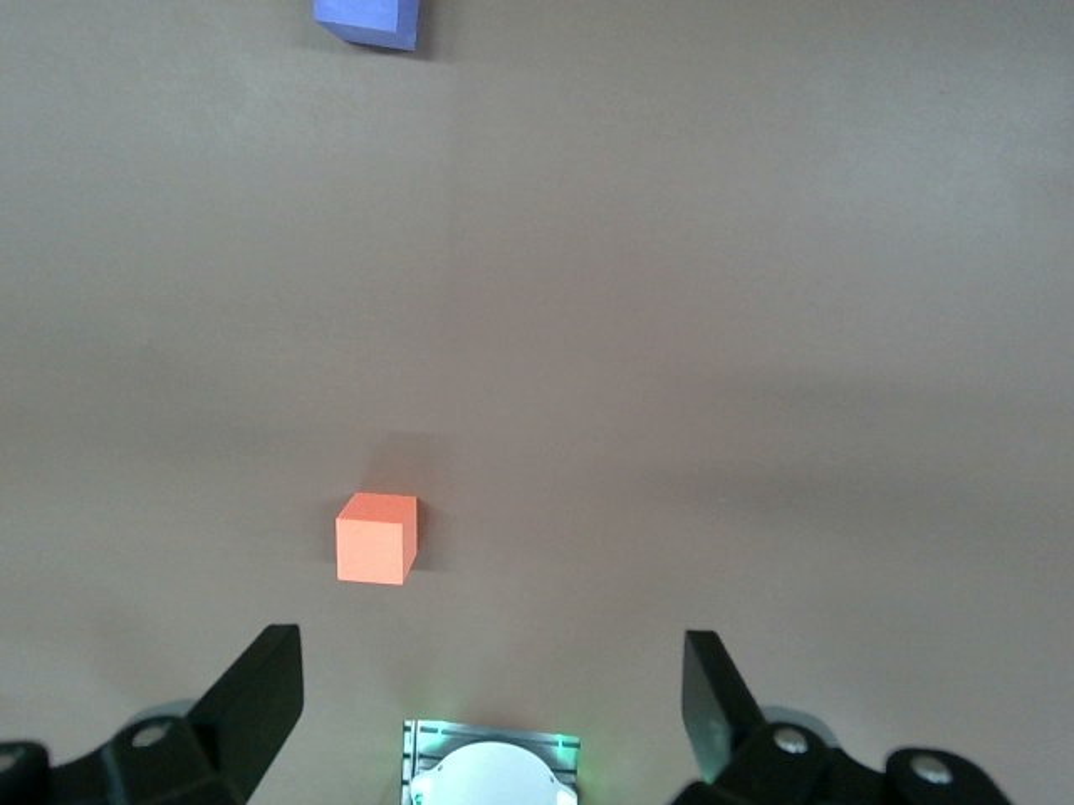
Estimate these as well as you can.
is the orange block thinner than 4 centimetres across
Return a boolean.
Answer: false
